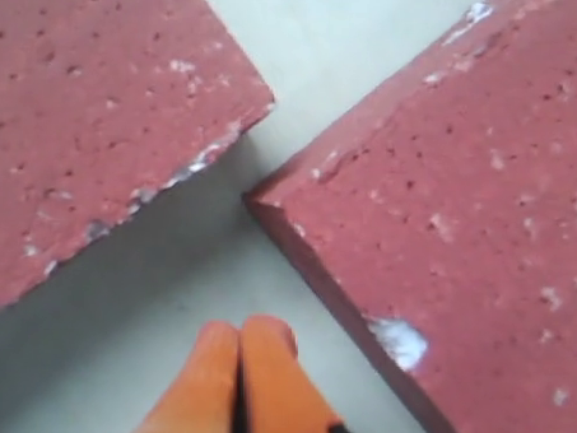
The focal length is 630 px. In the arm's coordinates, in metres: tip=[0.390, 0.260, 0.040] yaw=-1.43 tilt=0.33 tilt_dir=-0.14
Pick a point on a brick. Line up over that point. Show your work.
Brick: at (469, 219)
Going straight down, the gripper lands at: (221, 307)
Offset right in the image ≈ 0.047 m
Offset up in the image ≈ 0.029 m
Image right, in the arm's axes = (cos(yaw), sin(yaw)) = (cos(-1.43), sin(-1.43)) = (0.140, -0.990)
Image up, in the arm's axes = (-sin(yaw), cos(yaw)) = (0.990, 0.140)
Move = offset right × image right + offset up × image up = 0.047 × (0.140, -0.990) + 0.029 × (0.990, 0.140) = (0.035, -0.042) m
Goal = tip + move = (0.390, 0.260) + (0.035, -0.042) = (0.425, 0.218) m
Length of the move = √(0.035² + (-0.042)²) = 0.055 m
Lined up before moving (within 0.02 m)? 0.055 ≥ 0.02, so no
